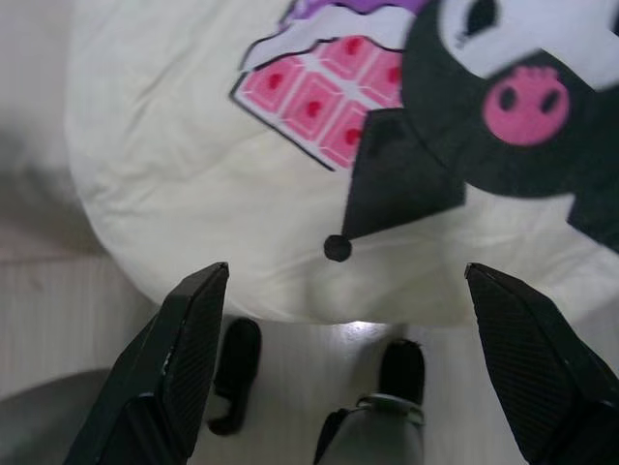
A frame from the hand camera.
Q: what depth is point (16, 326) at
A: around 80.5 centimeters
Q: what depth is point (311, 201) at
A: around 19.8 centimeters
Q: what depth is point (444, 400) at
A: around 59.3 centimeters
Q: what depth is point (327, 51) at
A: around 18.9 centimeters
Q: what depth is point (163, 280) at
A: around 24.0 centimeters
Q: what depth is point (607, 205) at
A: around 17.0 centimeters
